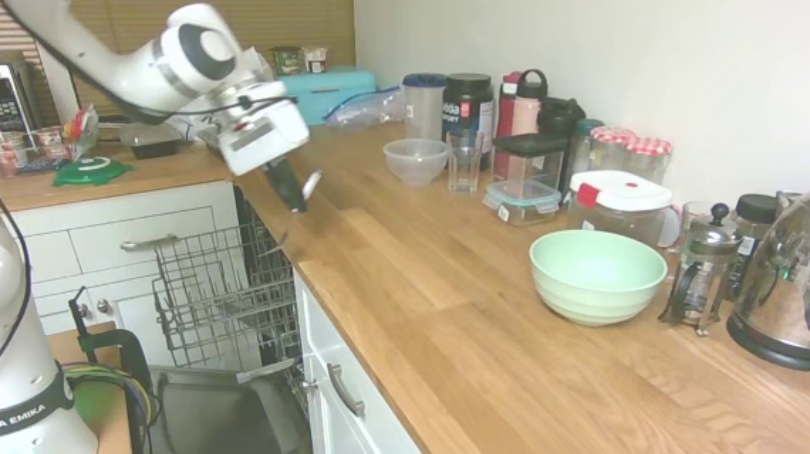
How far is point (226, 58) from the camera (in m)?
0.814
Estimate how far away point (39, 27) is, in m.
0.669
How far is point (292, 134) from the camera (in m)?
0.858
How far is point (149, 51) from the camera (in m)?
0.776
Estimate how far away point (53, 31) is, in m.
0.680
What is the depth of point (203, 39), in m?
0.782
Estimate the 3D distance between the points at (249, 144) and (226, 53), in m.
0.153
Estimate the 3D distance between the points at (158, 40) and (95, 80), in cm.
10.2
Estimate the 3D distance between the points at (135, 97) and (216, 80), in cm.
11.8
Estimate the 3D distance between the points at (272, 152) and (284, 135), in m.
0.057
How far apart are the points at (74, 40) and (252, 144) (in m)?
0.281
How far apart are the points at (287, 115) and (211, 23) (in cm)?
17.9
